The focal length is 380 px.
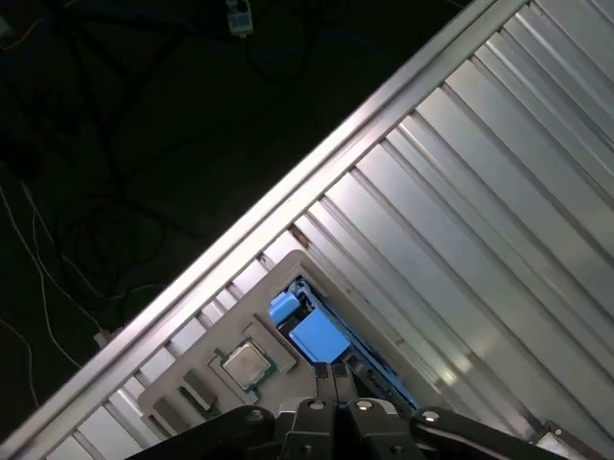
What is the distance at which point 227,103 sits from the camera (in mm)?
1188

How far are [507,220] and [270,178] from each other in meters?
0.897

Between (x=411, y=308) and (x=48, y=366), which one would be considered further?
(x=48, y=366)

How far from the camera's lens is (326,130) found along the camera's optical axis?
1193mm

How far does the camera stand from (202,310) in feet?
1.161

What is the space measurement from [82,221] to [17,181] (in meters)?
0.247

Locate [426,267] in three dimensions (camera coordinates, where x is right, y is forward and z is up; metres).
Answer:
(0.113, 0.357, -0.031)

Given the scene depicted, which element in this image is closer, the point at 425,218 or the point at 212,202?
the point at 425,218

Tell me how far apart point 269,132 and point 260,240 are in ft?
2.946

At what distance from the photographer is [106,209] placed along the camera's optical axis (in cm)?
118.6

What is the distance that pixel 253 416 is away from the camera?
104mm

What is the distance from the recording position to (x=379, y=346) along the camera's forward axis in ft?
1.146

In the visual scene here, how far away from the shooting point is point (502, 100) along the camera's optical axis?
0.362m

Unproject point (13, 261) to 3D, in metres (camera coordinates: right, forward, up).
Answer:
(-0.936, 1.197, -0.083)

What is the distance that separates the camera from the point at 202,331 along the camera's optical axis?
351 mm

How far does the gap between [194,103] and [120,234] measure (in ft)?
1.546

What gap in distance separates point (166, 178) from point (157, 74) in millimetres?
330

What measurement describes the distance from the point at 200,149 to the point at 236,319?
3.109 feet

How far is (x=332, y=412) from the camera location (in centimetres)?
10.6

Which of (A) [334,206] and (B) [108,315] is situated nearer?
(A) [334,206]

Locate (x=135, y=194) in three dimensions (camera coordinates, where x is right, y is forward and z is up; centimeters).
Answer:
(-53.8, 118.5, 12.9)
